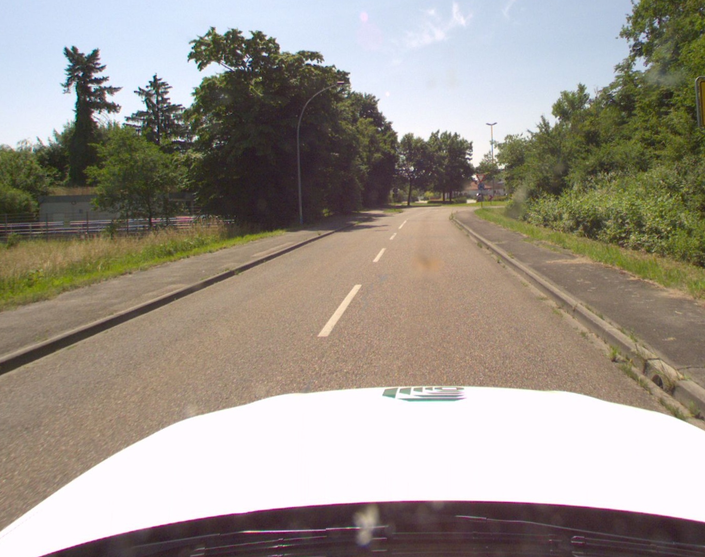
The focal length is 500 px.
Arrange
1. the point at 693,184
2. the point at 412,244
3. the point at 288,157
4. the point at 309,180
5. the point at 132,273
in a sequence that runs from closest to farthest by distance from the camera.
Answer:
1. the point at 132,273
2. the point at 412,244
3. the point at 693,184
4. the point at 288,157
5. the point at 309,180

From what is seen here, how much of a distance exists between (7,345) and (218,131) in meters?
25.1

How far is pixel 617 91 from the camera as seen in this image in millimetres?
35096

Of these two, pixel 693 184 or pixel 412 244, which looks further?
pixel 693 184

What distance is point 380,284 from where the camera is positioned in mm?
8815

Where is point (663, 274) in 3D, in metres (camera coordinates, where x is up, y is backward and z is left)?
(0.03, -7.29, -4.83)

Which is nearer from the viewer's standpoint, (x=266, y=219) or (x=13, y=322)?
(x=13, y=322)

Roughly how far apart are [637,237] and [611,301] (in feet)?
31.2

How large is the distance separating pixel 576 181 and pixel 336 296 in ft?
77.4

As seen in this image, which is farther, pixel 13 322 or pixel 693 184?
pixel 693 184

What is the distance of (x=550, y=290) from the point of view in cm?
726

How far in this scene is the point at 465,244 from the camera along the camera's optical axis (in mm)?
15174

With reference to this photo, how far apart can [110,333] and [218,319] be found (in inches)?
49.2

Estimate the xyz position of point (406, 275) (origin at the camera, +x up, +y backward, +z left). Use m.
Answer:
(0.07, -9.66, -1.08)

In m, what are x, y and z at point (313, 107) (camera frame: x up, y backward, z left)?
(10.25, -29.73, 2.31)

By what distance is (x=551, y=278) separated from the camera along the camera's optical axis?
25.9ft

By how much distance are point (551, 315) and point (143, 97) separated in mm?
62480

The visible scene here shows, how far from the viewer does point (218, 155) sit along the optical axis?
2963cm

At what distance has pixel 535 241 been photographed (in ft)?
45.4

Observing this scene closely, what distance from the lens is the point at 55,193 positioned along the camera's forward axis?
52281mm

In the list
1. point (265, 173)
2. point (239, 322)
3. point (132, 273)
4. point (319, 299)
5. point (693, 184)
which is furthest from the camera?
point (265, 173)

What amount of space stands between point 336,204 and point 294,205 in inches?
715

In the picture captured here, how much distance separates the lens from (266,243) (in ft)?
57.6
